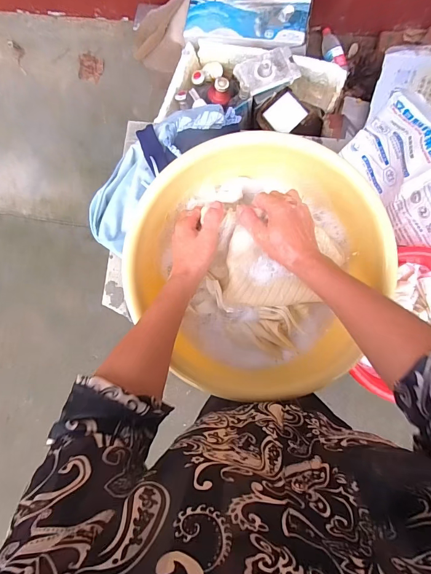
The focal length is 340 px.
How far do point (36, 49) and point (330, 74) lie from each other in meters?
1.421

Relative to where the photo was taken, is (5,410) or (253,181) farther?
(5,410)

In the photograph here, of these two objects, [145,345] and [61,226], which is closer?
[145,345]

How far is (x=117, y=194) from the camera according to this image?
3.393 feet

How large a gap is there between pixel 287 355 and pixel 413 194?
0.483 meters

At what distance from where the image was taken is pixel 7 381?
4.769 feet

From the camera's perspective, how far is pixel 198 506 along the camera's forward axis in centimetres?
24.2

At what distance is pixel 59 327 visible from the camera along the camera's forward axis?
150.1 cm

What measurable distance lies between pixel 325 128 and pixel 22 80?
4.819 ft

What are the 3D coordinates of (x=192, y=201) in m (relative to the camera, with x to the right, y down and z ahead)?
(-0.041, -0.147, 0.579)

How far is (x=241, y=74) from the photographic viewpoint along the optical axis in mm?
1149

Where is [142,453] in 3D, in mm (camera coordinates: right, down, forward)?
(-78, 178, 368)

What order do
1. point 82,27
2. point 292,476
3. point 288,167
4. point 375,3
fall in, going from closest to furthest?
1. point 292,476
2. point 288,167
3. point 375,3
4. point 82,27

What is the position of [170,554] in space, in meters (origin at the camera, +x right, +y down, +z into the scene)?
(-0.028, 0.161, 0.210)

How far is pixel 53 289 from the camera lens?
4.914 ft

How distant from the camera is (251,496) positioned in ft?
0.870

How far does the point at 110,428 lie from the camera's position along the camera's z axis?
0.337 meters

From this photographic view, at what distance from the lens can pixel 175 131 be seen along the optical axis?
93.5 cm

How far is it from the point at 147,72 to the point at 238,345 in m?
1.517

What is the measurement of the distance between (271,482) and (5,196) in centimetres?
172.4

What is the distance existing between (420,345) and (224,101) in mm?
1145

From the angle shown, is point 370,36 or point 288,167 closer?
point 288,167

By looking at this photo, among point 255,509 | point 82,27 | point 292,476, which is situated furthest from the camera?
point 82,27
